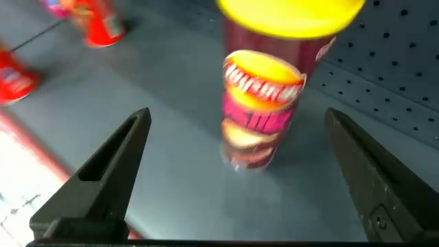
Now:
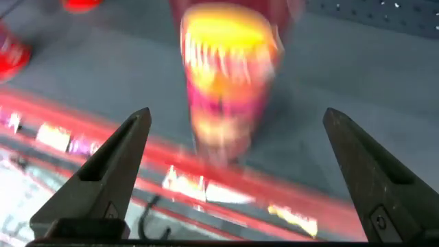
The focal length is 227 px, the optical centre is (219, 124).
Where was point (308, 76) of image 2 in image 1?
[293, 177]
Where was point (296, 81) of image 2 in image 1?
[277, 180]
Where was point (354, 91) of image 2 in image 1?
[343, 213]
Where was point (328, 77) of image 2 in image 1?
[317, 185]
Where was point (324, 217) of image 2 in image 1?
out of view
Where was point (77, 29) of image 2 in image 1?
[87, 65]
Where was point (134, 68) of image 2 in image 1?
[119, 120]
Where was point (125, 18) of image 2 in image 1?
[134, 61]
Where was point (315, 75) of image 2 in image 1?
[302, 177]
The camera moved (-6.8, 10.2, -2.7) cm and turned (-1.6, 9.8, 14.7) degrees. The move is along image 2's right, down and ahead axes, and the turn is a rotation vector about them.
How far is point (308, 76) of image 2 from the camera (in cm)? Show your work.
Same point in image 1: (293, 177)
Lens distortion: small
With the camera's turn undone = (293, 177) rotated by (1.6, -9.8, -14.7) degrees = (262, 154)
Parallax in y = 154 − 76 = 78 px
Pixels from centre = 154 − 124 = 30 px
Depth = (focal length × move down − pixels from centre × move ahead) / parallax = (227 × 10.2 − 30 × (-2.7)) / 78 = (2315.4 − (-81)) / 78 = 2396.4 / 78 = 30.7 cm
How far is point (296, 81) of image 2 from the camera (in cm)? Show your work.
Same point in image 1: (277, 180)
Lens distortion: small
With the camera's turn undone = (277, 180) rotated by (1.6, -9.8, -14.7) degrees = (248, 161)
Parallax in y = 161 − 81 = 80 px
Pixels from centre = 161 − 124 = 37 px
Depth = (focal length × move down − pixels from centre × move ahead) / parallax = (227 × 10.2 − 37 × (-2.7)) / 80 = (2315.4 − (-99.9)) / 80 = 2415.3 / 80 = 30.2 cm
